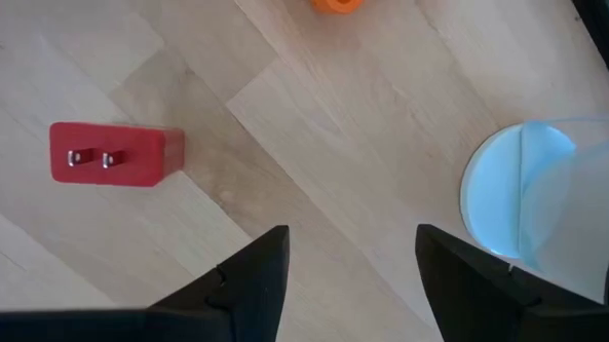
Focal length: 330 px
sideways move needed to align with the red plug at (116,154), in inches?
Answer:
4.1 in to the left
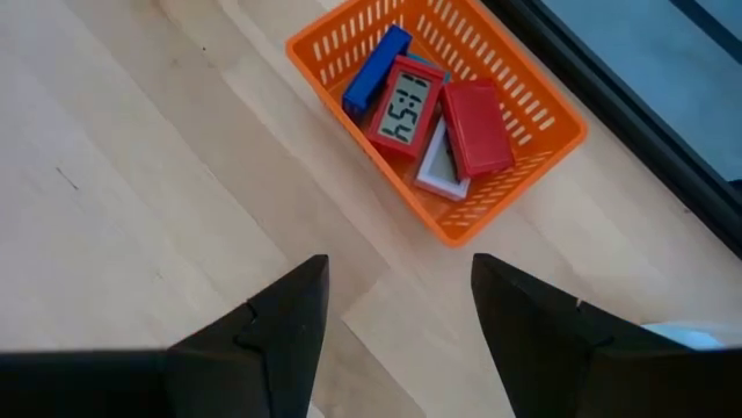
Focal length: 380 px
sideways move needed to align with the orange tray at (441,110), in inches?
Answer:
1.5 in to the right
